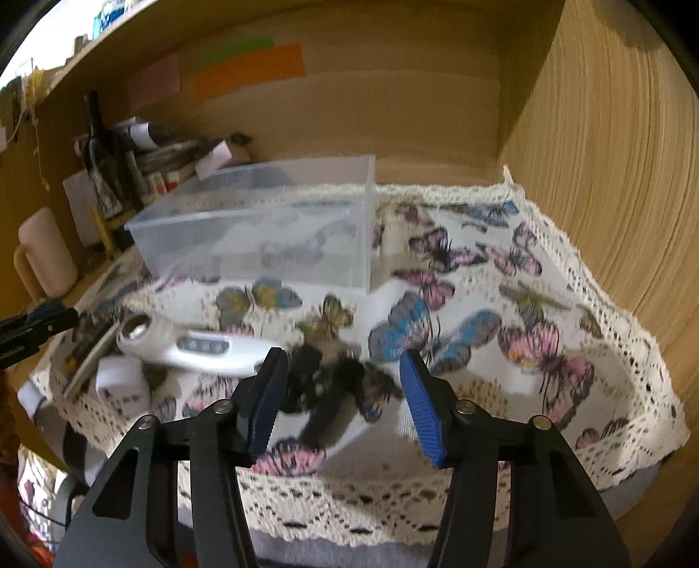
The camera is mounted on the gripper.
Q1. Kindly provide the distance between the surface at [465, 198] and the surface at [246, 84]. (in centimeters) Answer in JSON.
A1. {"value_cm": 40.1}

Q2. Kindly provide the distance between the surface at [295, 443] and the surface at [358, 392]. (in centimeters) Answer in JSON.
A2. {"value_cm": 4.9}

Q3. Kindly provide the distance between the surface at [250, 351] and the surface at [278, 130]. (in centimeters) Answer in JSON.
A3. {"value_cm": 38.9}

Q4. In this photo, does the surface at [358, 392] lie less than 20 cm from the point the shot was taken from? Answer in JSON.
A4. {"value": true}

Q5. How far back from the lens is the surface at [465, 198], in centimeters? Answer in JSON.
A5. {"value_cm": 34.6}

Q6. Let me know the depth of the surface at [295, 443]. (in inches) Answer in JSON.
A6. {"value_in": 5.1}

